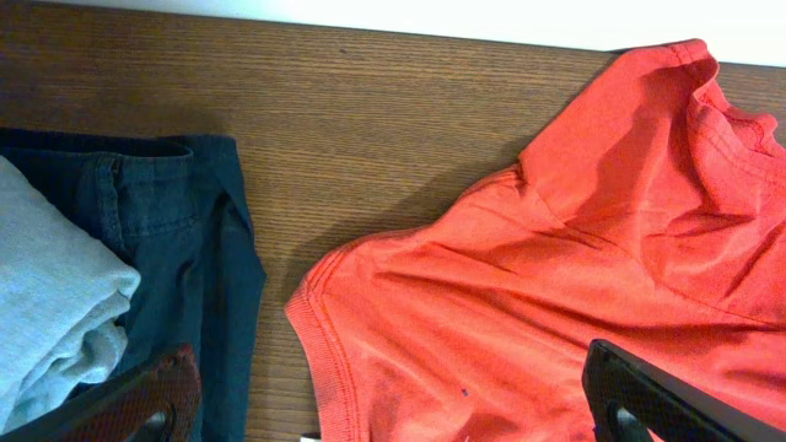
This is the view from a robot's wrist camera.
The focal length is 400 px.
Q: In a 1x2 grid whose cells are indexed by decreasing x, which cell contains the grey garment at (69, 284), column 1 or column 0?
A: Column 1
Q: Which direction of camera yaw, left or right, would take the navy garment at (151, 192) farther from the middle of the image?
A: Right
